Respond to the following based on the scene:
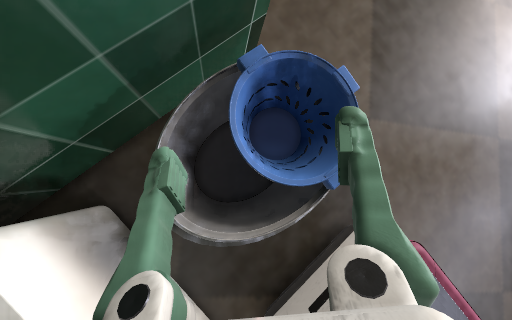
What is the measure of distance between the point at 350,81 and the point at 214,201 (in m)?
0.42

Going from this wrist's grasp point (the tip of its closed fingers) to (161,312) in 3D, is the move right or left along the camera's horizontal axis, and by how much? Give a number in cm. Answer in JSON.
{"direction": "left", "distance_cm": 2.5}

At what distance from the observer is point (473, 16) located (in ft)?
2.65

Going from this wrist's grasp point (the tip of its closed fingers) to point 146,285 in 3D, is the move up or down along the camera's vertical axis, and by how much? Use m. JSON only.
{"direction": "down", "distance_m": 0.047}

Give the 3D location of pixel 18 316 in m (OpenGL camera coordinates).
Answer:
(-0.255, -0.168, -0.220)

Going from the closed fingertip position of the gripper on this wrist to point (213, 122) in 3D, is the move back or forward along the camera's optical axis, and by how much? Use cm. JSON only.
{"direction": "forward", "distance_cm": 38.3}

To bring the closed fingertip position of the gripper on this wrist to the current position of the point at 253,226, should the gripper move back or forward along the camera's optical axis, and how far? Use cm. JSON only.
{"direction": "forward", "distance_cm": 22.0}

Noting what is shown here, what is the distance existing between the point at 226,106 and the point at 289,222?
295 millimetres

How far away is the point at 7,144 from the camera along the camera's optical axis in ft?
0.95

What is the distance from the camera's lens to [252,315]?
1.874ft

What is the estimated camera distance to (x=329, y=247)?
556 millimetres

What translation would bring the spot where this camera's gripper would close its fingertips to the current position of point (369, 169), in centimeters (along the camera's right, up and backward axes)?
(4.7, -1.3, 5.3)

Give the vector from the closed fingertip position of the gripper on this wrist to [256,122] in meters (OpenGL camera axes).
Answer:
(0.002, 0.074, -0.318)

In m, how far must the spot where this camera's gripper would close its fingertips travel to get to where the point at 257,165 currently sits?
0.18

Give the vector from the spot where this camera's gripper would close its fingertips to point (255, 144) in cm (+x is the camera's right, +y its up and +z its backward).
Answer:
(0.0, 2.5, -31.4)

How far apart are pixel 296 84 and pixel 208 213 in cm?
32.3

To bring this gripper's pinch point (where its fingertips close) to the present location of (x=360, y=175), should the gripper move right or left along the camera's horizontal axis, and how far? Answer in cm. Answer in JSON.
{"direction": "right", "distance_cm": 4.3}

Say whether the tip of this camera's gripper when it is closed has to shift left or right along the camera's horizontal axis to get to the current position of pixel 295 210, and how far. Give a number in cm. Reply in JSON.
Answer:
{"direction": "right", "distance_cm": 7.0}

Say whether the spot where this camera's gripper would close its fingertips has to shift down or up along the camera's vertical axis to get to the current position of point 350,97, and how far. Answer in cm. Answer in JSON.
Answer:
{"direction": "up", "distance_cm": 9.8}

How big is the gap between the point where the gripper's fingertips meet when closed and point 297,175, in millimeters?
226
